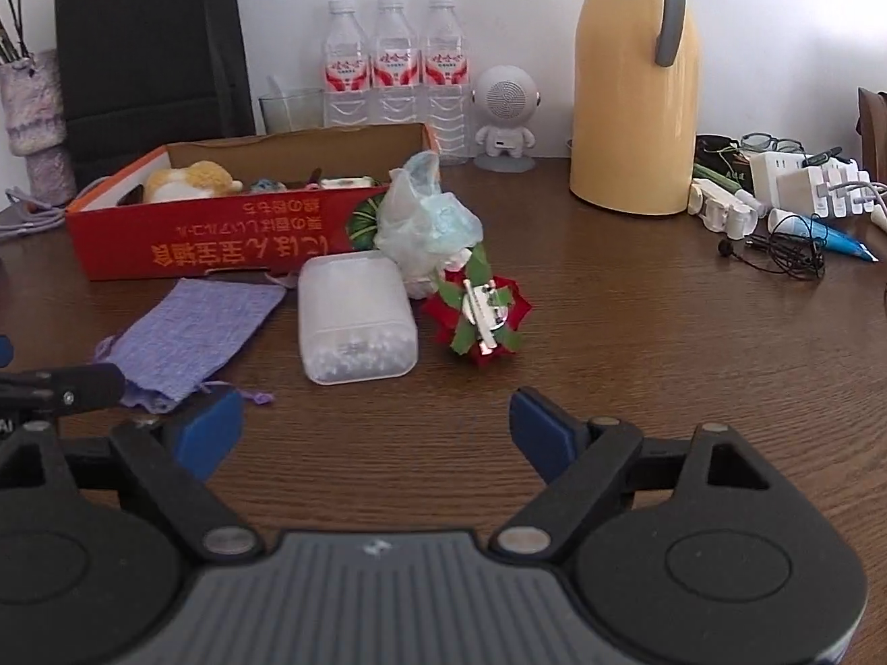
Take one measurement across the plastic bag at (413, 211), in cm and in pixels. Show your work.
True size ≈ 6.7 cm
Endpoints: (390, 177), (449, 263)
Size in pixels = √((449 - 390)² + (263 - 177)²) = 104 px
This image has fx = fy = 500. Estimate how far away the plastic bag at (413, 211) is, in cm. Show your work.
Distance from the camera = focal length · true size / size in pixels = 500 · 6.7 / 104 = 32.2 cm
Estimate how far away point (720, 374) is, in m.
0.250
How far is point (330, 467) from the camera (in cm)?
22.6
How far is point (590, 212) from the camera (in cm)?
48.0
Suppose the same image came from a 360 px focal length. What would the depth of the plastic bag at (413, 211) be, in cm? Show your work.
Distance from the camera = focal length · true size / size in pixels = 360 · 6.7 / 104 = 23.2 cm
